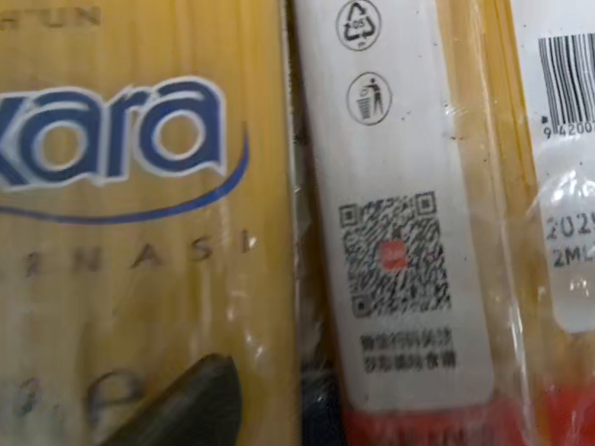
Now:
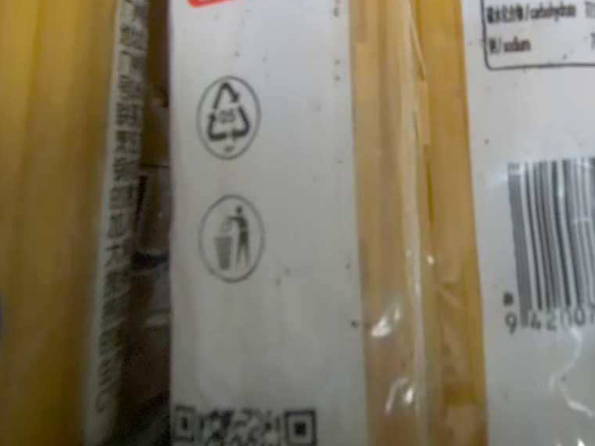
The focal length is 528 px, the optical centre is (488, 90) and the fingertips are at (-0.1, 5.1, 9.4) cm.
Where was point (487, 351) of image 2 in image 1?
[534, 151]
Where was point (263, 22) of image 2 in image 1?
out of view
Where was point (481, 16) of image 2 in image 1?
out of view
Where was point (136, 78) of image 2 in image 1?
[289, 5]
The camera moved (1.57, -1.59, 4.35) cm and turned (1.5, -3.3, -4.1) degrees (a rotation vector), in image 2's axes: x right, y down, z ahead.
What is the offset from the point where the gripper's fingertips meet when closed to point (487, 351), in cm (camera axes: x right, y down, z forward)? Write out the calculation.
Match in image 1: (534, 151)
Lens distortion: small
Corrected for the turn = (534, 151) rotated by (-1.5, 3.3, 4.1) degrees = (560, 170)
Disparity in y = 170 - 351 = -181 px
Pixels from centre = 170 - 90 = 80 px
Depth = (focal length * move down - pixels from centre * move ahead) / disparity = (528 * (-1.59) - 80 * 4.35) / (-181) = (-839.52 - 348) / (-181) = -1187.52 / (-181) = 6.6 cm
Right of the camera ~ 0.0 cm
Down from the camera ~ 3.0 cm
Offset = (right, down, depth) - fingertips = (0.0, 3.0, 6.6) - (-0.1, 5.1, 9.4) = (0.1, -2.1, -2.8) cm
If I closed now, would that point be between the fingertips? no
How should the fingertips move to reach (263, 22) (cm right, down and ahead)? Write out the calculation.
Match in image 1: out of view, so can't triangulate
Estimated depth ~ 7.5 cm
Right of the camera = (x - centre x) * depth / focal length = (263 - 488) * 7.5 / 528 = -3.2 cm
Down from the camera = (y - centre y) * depth / focal length = (22 - 90) * 7.5 / 528 = -1.0 cm
Offset = (right, down, depth) - fingertips = (-3.2, -1.0, 7.5) - (-0.1, 5.1, 9.4) = (-3.1, -6.1, -1.9) cm
If I closed now, would that point be between the fingertips? no
